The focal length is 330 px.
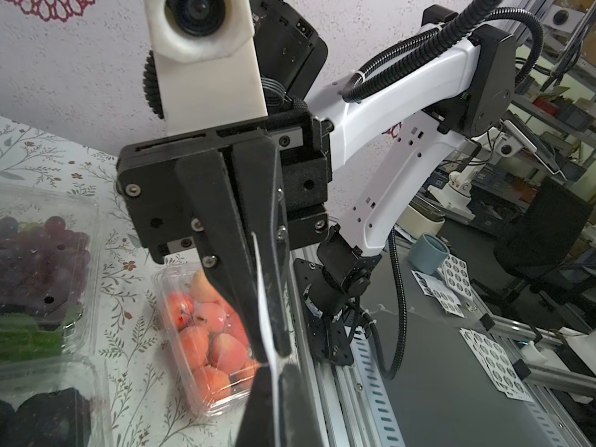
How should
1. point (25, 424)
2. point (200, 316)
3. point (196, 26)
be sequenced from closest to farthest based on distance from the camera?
point (196, 26) < point (25, 424) < point (200, 316)

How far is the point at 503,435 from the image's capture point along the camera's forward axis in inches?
22.85

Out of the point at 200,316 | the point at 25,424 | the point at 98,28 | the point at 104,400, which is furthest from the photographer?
the point at 98,28

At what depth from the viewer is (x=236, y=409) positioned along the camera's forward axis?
0.392 meters

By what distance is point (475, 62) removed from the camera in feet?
1.086

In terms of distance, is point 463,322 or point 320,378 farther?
point 463,322

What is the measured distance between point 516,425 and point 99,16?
0.990 m

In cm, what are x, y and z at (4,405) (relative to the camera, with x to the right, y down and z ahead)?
(-21.5, 12.4, 24.6)

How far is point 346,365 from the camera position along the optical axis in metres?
0.522

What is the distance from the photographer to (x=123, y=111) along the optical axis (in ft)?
2.134

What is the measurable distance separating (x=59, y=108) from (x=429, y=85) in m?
0.680

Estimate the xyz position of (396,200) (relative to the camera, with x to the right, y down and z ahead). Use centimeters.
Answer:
(12.9, -3.0, 44.6)

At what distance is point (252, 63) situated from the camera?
133 millimetres

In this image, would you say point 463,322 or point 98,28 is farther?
point 463,322

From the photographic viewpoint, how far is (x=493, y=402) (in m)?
0.631

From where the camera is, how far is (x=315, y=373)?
49.0 centimetres

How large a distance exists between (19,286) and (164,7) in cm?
30.1

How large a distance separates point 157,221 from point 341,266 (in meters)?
0.359

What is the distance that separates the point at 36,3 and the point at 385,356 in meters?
0.820

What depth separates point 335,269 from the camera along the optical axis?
0.494 meters

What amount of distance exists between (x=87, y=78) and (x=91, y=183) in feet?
0.701

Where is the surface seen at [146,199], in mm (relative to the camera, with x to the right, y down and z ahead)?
(-68, -10, 146)

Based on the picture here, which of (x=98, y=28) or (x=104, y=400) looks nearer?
(x=104, y=400)
